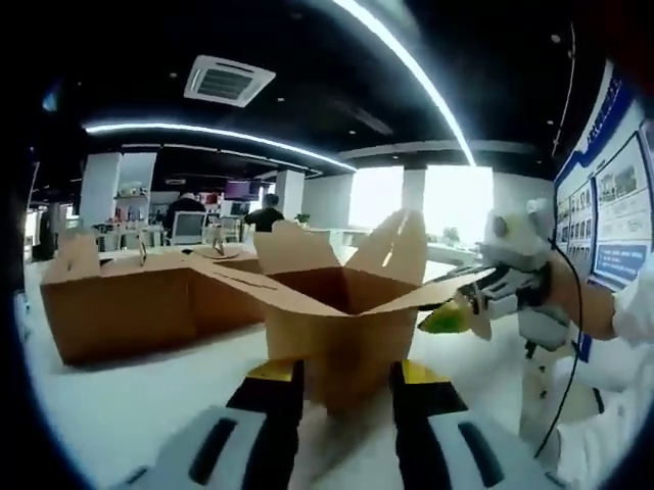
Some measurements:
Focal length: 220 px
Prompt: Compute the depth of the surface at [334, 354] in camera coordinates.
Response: The camera is 11.0 centimeters from the surface at [334, 354].

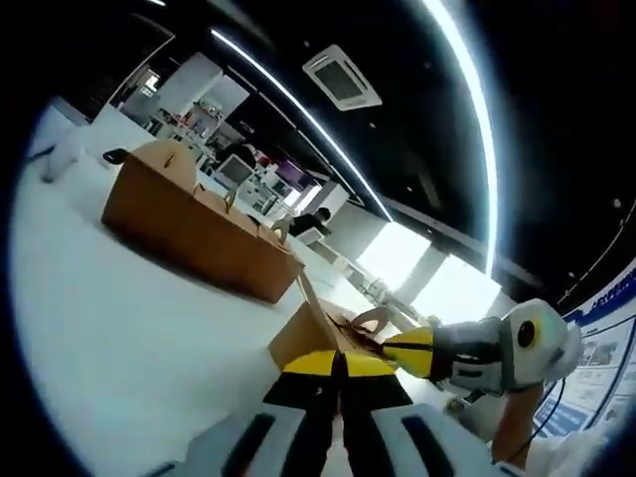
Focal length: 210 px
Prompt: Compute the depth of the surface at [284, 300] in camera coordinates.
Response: The camera is 36.3 centimeters from the surface at [284, 300].

